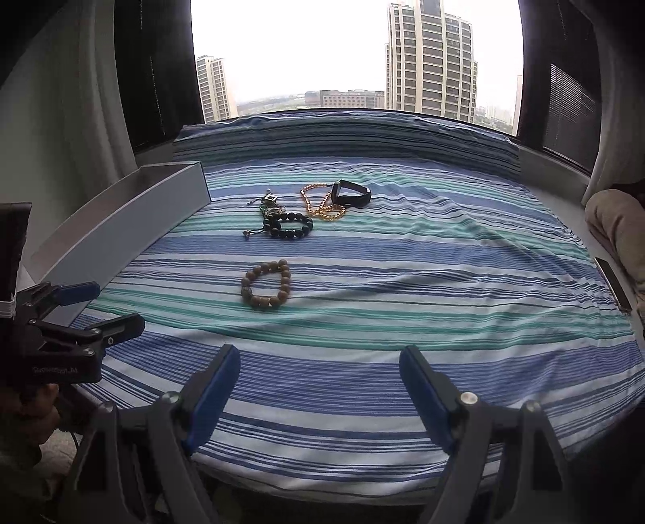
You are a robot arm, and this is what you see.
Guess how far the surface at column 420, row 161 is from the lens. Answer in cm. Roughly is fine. Roughly 62 centimeters.
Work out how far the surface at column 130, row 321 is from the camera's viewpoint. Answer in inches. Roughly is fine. Roughly 6 inches.
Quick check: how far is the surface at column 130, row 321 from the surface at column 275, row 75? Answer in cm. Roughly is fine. Roughly 94 centimeters.
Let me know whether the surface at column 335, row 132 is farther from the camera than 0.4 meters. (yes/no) Yes.
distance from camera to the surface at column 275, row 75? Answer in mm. Roughly 670 millimeters.
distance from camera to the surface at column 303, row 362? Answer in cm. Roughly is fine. Roughly 22 centimeters.
